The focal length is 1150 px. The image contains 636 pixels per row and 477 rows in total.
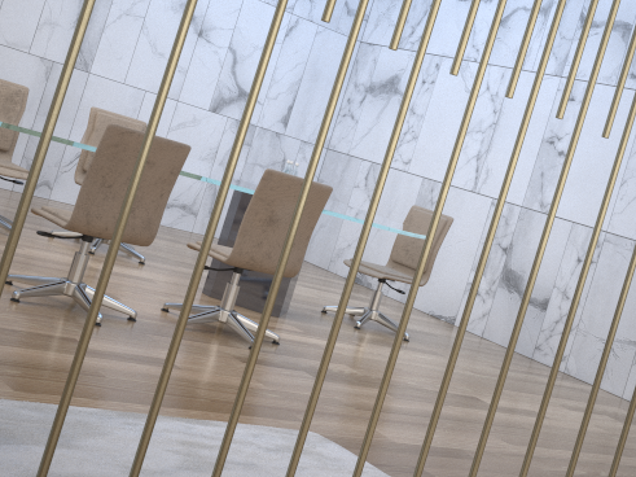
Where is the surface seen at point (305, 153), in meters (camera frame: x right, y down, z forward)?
(-0.14, -0.93, 12.62)

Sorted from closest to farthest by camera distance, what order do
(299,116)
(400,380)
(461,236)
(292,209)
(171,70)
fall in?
(171,70), (292,209), (400,380), (461,236), (299,116)

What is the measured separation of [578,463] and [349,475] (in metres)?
2.10

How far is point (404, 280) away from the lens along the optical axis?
28.8 feet

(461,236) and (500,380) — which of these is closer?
(500,380)

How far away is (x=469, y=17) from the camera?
316cm

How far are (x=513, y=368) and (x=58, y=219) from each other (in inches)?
172

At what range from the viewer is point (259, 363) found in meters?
6.18

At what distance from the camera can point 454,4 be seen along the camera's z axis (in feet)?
38.3

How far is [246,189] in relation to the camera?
22.1ft

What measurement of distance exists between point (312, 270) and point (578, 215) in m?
3.11

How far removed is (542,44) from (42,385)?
7306 millimetres

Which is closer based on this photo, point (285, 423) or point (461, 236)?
point (285, 423)

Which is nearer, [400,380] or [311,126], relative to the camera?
[400,380]

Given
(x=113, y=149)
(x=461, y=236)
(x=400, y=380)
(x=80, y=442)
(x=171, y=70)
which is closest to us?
(x=171, y=70)

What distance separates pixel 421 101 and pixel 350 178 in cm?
122

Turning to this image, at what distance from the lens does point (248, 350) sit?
254 inches

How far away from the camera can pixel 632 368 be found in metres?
9.26

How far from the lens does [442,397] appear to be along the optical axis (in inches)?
136

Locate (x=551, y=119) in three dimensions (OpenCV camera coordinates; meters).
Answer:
(2.14, -1.08, 10.38)

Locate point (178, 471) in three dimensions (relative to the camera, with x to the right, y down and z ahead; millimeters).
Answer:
(-452, 752, 3860)

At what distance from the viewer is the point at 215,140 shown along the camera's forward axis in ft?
39.1

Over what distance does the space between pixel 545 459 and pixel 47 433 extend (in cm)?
298
